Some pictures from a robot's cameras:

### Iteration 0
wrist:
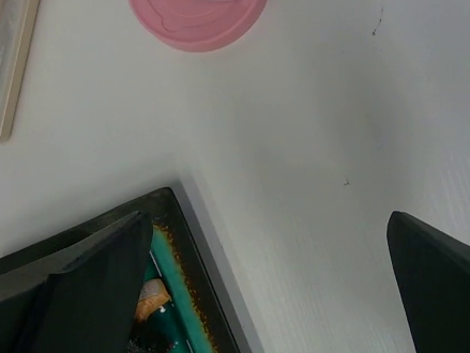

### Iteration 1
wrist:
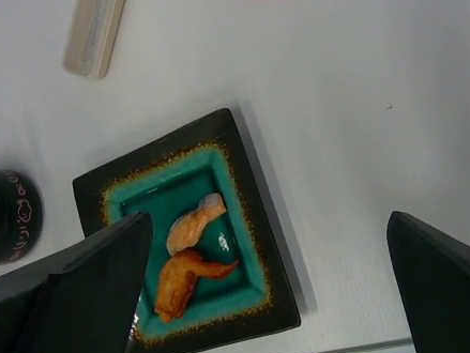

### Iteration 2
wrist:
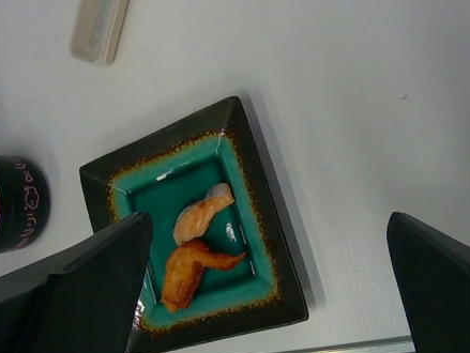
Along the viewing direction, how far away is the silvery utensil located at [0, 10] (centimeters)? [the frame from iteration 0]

39.4 centimetres

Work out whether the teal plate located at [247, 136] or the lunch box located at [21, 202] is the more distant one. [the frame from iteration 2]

the lunch box


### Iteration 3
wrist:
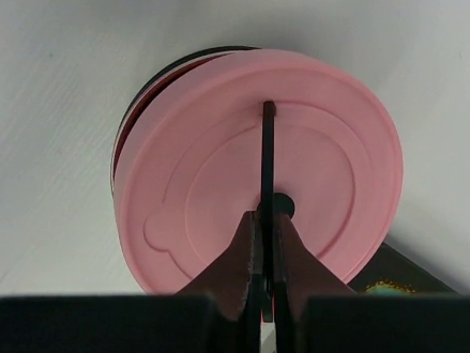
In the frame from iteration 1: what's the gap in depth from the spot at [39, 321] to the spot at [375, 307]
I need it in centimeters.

26.1 centimetres

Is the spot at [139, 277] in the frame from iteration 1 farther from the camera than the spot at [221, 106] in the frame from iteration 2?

no

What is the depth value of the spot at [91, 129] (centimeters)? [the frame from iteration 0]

38.9 centimetres

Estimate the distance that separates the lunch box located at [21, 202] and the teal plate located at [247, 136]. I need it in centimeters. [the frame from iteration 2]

28.2 centimetres

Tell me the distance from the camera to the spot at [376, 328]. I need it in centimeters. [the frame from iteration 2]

34.0 centimetres

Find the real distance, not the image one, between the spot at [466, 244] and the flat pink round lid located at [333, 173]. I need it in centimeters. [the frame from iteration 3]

20.0 centimetres

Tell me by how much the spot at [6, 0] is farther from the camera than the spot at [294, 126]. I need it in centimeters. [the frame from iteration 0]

5.4 centimetres

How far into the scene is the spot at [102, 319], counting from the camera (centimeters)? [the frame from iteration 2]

11.1 centimetres

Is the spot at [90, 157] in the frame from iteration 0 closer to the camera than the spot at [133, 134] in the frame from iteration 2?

yes

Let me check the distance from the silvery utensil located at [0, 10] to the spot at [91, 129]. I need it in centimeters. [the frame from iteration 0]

13.8 centimetres

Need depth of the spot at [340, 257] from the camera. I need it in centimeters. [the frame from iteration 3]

18.3 centimetres

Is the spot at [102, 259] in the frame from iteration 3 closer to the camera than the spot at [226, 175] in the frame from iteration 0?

yes

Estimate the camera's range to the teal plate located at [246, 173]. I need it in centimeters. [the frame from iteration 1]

38.2 centimetres

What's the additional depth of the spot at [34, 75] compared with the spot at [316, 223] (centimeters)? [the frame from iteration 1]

16.8 centimetres

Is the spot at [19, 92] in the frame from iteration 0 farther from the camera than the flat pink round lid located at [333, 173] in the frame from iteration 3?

yes

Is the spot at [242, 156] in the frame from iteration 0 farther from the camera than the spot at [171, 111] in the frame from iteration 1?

no

